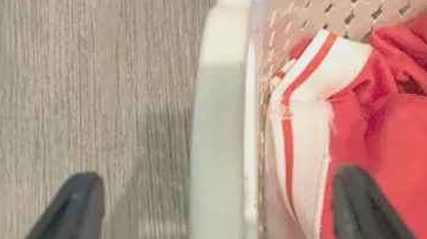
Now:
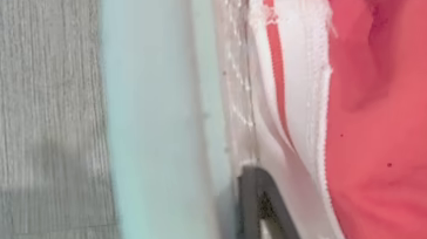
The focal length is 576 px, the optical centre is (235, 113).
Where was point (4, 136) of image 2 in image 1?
[44, 206]
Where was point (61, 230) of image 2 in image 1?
out of view
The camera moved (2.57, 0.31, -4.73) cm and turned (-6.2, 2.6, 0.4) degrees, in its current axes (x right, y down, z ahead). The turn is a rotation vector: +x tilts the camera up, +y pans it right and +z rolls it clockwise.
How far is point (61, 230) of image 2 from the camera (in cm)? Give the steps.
Match in image 1: out of view, so can't triangulate
Depth by eye ≈ 31.7 cm
